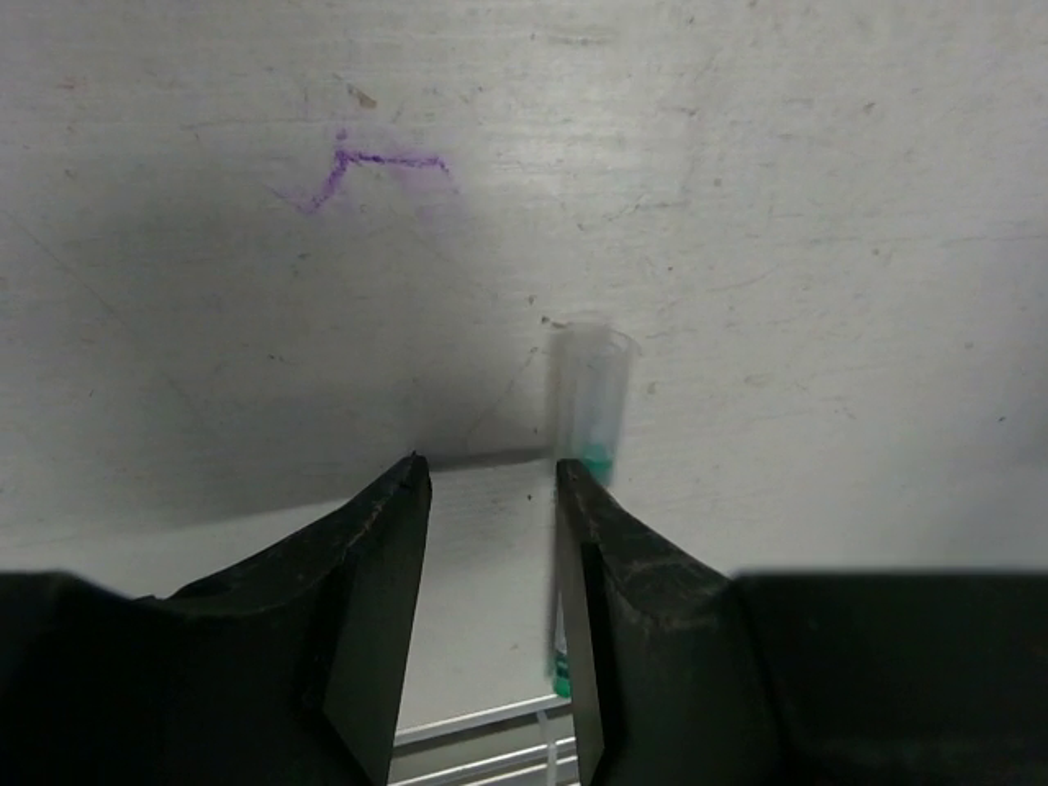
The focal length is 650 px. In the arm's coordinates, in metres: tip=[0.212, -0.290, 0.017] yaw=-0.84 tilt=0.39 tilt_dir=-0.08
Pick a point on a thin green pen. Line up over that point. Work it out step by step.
Thin green pen: pixel (590, 402)
Spot straight below the gripper: (482, 456)
Offset right in the picture ≈ 0.026 m
Offset up in the picture ≈ 0.011 m
Picture right, in the arm's axes = (cos(yaw), sin(yaw)) = (cos(-0.84), sin(-0.84)) = (0.667, -0.745)
Picture up, in the arm's axes = (-sin(yaw), cos(yaw)) = (0.745, 0.667)
Move = offset right × picture right + offset up × picture up = 0.026 × (0.667, -0.745) + 0.011 × (0.745, 0.667) = (0.026, -0.012) m
New position = tip + move = (0.212, -0.290) + (0.026, -0.012) = (0.238, -0.302) m
Length of the move = √(0.026² + (-0.012)²) = 0.029 m
Already lined up (within 0.02 m)? 0.029 ≥ 0.02, so no
